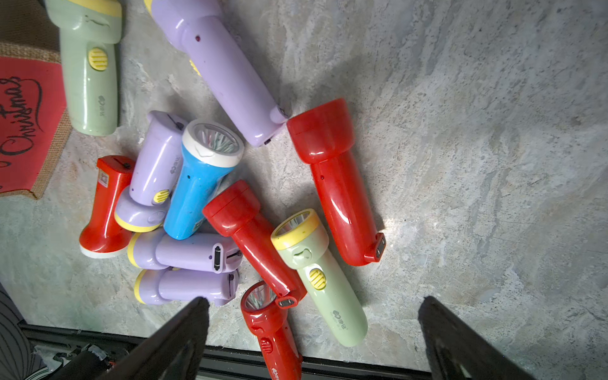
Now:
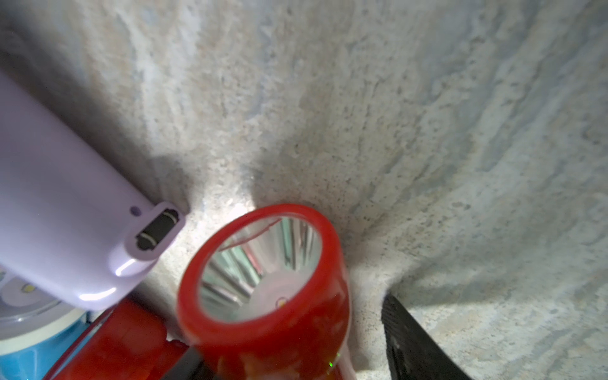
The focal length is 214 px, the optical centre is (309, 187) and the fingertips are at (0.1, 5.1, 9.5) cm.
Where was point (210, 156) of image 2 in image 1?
[308, 82]
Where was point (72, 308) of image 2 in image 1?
[239, 152]
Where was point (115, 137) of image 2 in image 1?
[267, 77]
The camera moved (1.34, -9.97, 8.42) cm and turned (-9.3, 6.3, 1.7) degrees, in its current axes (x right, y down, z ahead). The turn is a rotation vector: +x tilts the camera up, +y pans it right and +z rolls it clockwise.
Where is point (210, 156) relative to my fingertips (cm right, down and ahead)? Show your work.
Same point in image 1: (308, 82)
Lens distortion: small, but non-square pixels can throw off triangulation
Estimated depth: about 7.8 cm
Right of the camera = (x - centre x) * depth / focal length = (210 - 309) * 7.8 / 214 = -3.6 cm
Down from the camera = (y - centre y) * depth / focal length = (156 - 187) * 7.8 / 214 = -1.1 cm
From the fingertips = (right, down, depth) - fingertips = (-3.6, -1.1, 7.8) - (0.1, 5.1, 9.5) = (-3.7, -6.2, -1.7) cm
Between the fingers? no
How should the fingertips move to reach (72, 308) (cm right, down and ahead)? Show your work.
Same point in image 1: (239, 152)
Lens distortion: small
With the camera's turn undone = (239, 152) rotated by (9.3, -6.3, -1.7) degrees = (207, 115)
Shift in y = 115 - 308 = -193 px
Pixels from centre = 115 - 187 = -72 px
Depth = (focal length * move down - pixels from centre * move ahead) / shift = (214 * (-9.97) - (-72) * 8.42) / (-193) = (-2133.58 - (-606.24)) / (-193) = -1527.34 / (-193) = 7.9 cm
Right of the camera: about -8.8 cm
Down from the camera: about 4.2 cm
From the fingertips = (right, down, depth) - fingertips = (-8.8, 4.2, 7.9) - (0.1, 5.1, 9.5) = (-8.9, -0.9, -1.6) cm
Between the fingers? no
